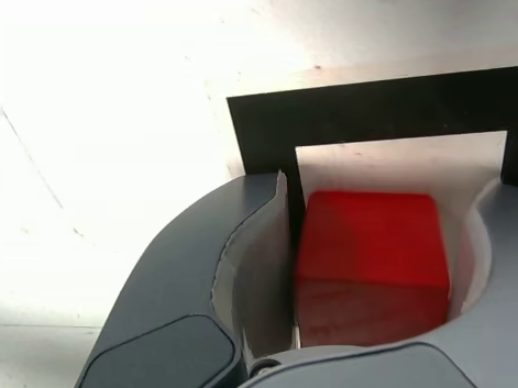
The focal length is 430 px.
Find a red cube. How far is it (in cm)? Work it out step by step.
Pixel: (371, 272)
Opposite edges: (296, 268), (447, 268)
Size in the image = 447 - 296 = 151 px
Actual size ≈ 4.0 cm
Distance from the camera = focal length × actual size / size in the image = 430 × 4.0 / 151 = 11.4 cm
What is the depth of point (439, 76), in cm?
11.4
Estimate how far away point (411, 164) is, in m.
0.131
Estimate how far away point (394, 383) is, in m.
0.057
